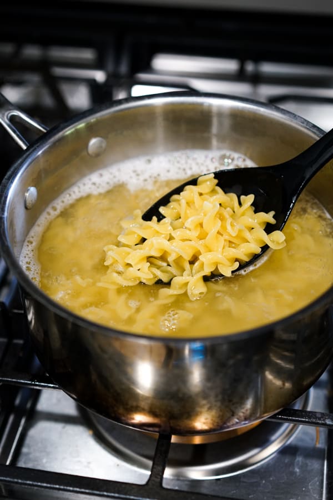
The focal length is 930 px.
- the stove burner seen at (196, 454) z-depth: 53.8cm
- point (242, 111) distance from viewpoint: 61.6cm
- the spoon head z-depth: 60.8cm
